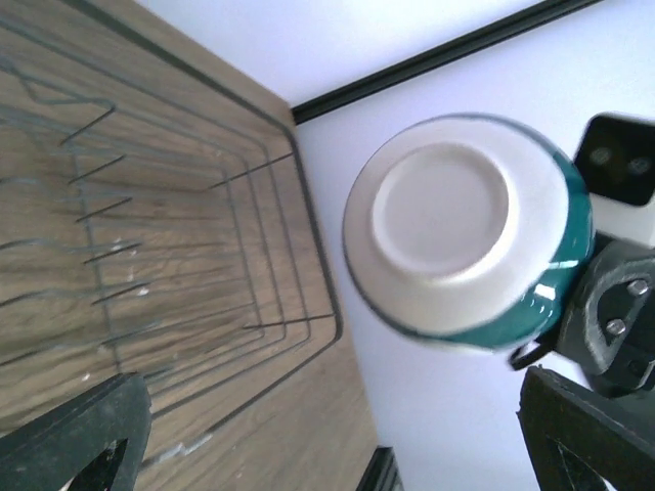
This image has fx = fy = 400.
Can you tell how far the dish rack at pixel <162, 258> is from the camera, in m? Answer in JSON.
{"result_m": 0.387}
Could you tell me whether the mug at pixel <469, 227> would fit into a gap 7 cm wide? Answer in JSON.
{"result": false}
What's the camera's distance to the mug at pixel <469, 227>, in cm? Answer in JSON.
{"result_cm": 14.8}
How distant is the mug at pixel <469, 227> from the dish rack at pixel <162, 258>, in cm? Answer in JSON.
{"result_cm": 32.2}
